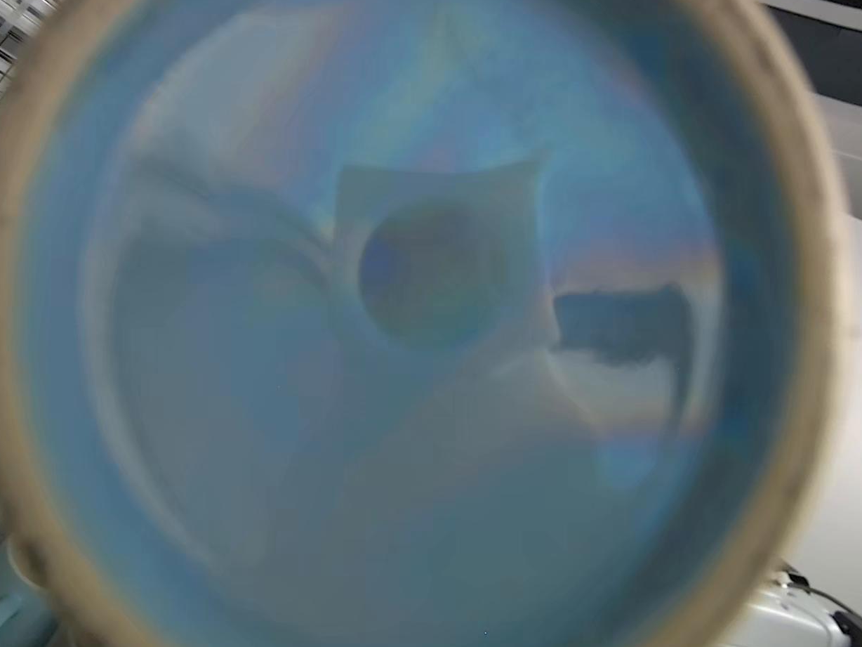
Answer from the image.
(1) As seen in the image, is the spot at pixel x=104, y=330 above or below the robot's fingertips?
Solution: above
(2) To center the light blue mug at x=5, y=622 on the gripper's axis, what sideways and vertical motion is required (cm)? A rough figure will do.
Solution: left 29 centimetres / down 26 centimetres
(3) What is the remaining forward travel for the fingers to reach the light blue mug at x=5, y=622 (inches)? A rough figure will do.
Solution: 5 inches
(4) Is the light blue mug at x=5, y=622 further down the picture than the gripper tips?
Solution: yes
